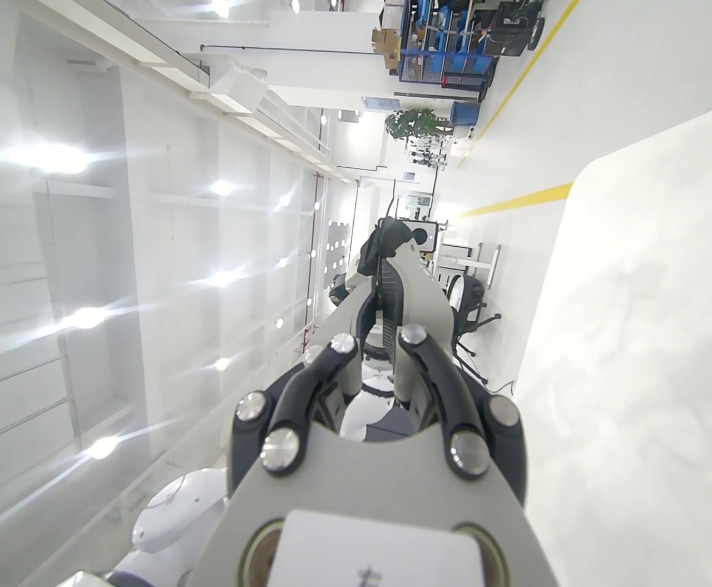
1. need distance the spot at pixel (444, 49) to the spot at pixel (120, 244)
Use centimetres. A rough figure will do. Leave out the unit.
615
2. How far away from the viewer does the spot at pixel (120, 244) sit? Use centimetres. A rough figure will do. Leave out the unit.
388
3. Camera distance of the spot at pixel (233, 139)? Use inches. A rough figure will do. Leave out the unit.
207
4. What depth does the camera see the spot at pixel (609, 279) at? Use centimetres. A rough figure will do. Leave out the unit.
32
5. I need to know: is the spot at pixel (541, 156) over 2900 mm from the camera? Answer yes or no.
no
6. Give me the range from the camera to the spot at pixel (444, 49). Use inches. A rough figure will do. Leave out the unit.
165
